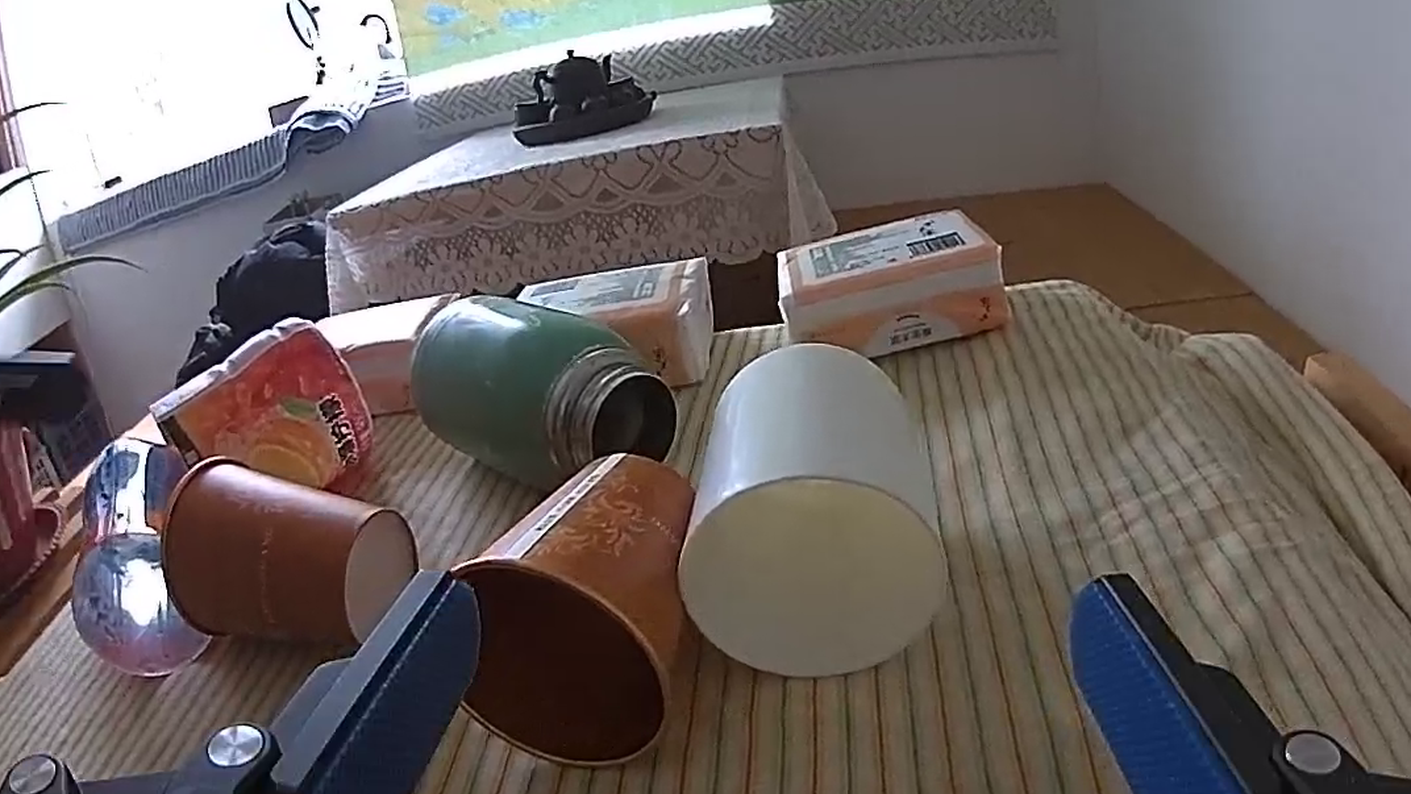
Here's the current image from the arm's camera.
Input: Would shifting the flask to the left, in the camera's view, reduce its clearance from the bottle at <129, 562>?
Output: Yes
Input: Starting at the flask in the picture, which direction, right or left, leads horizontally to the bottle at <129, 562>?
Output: Left
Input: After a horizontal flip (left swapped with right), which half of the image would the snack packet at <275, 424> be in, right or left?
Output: Right
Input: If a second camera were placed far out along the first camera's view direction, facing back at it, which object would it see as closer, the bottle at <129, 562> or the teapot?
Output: The teapot
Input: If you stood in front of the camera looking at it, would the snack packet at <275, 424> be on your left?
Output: No
